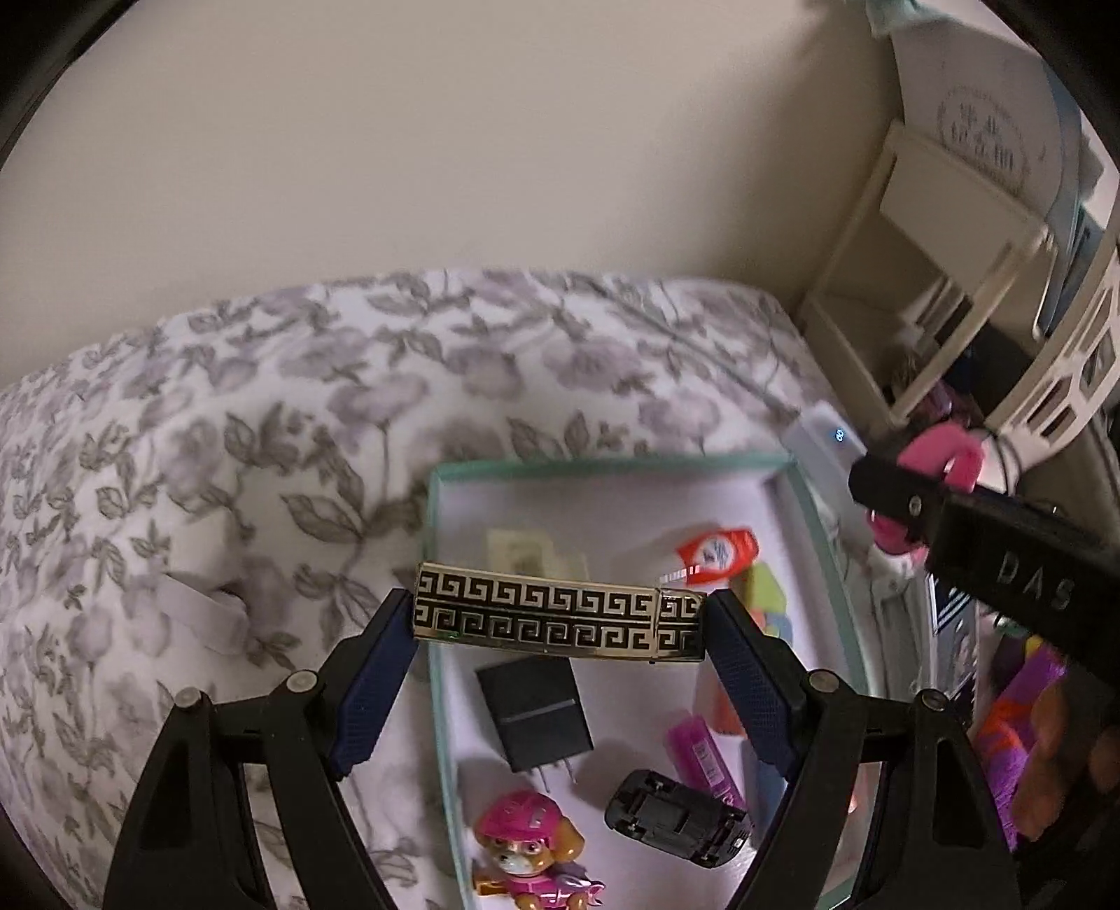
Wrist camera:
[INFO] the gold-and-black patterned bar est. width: 2cm
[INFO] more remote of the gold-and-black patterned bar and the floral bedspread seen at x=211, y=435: the floral bedspread
